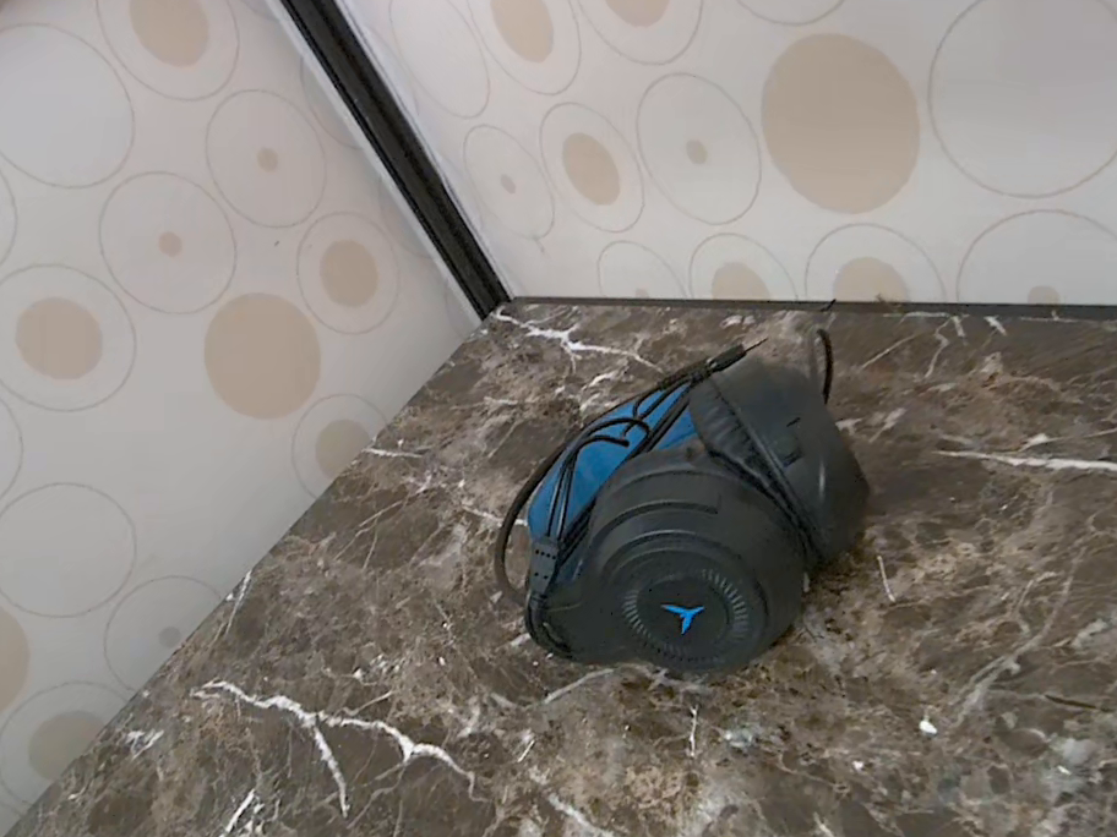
the black headphones near x=697, y=501 measured width (cm): 17.1
lens-to-black headphones near x=697, y=501 distance (cm): 34.2
